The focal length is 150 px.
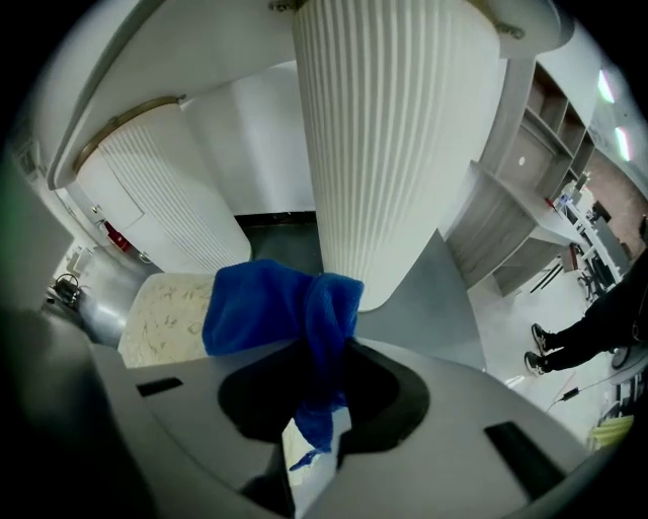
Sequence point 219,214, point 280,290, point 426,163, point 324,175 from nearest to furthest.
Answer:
point 280,290 < point 426,163 < point 324,175 < point 219,214

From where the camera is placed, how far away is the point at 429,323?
19.74 inches

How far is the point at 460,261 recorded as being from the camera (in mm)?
702

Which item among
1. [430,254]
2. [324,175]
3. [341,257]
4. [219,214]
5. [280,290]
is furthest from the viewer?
[430,254]

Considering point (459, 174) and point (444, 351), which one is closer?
point (459, 174)

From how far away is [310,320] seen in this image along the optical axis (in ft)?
0.312

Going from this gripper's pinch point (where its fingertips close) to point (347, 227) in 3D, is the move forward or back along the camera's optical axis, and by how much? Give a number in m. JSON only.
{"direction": "forward", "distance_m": 0.166}

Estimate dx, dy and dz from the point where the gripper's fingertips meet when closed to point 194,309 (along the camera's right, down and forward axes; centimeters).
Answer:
(-16.4, 1.2, 5.2)

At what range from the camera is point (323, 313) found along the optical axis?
0.095m

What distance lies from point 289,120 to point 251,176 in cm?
32.2

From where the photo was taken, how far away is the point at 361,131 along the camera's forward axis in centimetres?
13.9

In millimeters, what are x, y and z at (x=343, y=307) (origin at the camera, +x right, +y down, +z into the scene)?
(12, 32, 101)

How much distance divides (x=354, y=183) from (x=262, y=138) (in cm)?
59.2

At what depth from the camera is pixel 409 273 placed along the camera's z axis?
0.633 m

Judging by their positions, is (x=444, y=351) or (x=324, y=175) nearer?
(x=324, y=175)

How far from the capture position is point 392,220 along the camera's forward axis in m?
0.221

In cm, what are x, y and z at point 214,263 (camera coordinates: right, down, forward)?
(-44.0, 1.2, 52.4)

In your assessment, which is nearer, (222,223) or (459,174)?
(459,174)

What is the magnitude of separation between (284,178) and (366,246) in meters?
0.591

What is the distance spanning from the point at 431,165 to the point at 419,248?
18.0cm

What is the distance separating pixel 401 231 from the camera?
23.7 centimetres

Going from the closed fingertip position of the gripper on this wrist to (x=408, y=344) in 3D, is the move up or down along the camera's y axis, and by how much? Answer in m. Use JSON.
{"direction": "down", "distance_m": 0.248}

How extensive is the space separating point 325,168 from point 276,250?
64.0cm

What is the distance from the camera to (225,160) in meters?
0.572

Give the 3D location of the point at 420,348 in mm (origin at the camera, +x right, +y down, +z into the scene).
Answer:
(341, 317, 454)

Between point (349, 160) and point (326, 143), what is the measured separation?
0.136ft

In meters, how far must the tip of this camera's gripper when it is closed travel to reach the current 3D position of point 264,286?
0.052
